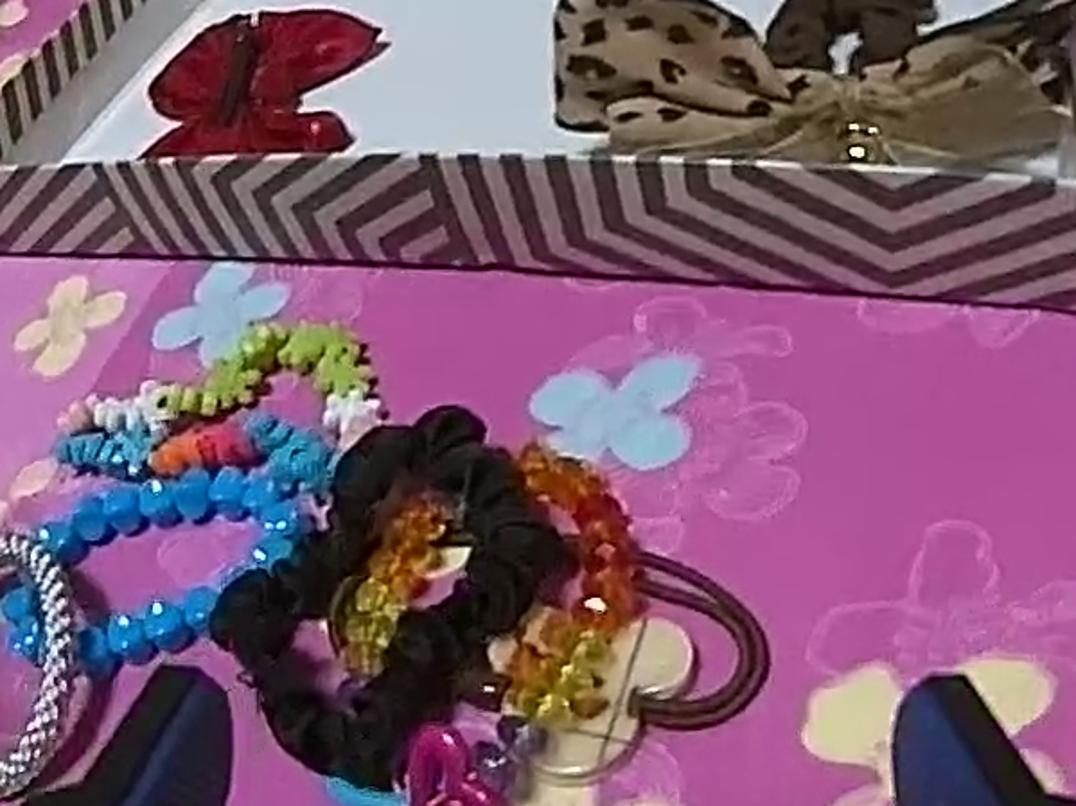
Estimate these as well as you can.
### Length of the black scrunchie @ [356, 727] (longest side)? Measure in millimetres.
65 millimetres

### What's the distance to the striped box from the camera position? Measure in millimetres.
211 millimetres

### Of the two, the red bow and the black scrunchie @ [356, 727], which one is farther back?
the red bow

